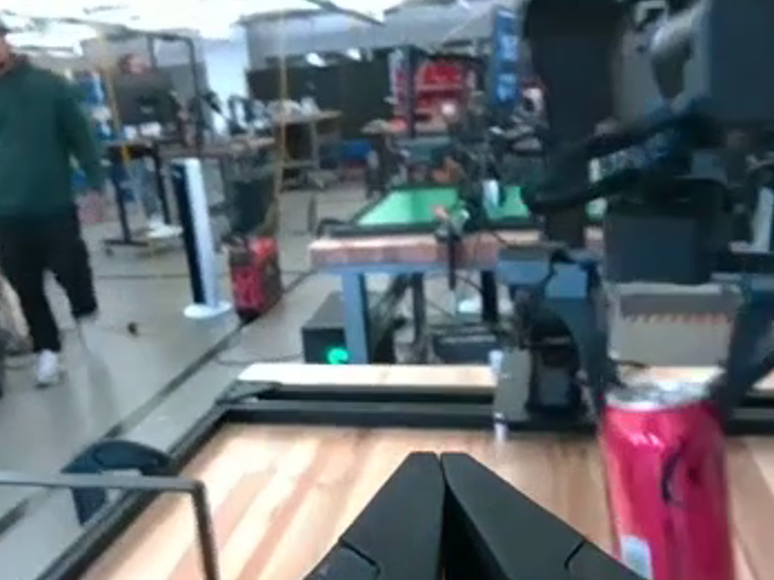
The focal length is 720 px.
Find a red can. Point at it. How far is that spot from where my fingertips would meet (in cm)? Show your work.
Where the fingertips would meet: at (443, 488), depth: about 11.0 cm
Red can: at (666, 490), depth: about 37.4 cm
Forward = object depth - fingertip depth = 37.4 - 11.0 = 26.4 cm
Right of the fingertips: about 14.1 cm
Down from the fingertips: about 4.8 cm
Total distance = sqrt(forward^2 + right^2 + down^2) = sqrt(26.4^2 + 14.1^2 + 4.8^2) = 30.3 cm
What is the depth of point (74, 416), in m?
3.231
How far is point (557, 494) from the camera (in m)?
0.628
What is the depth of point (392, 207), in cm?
232.1
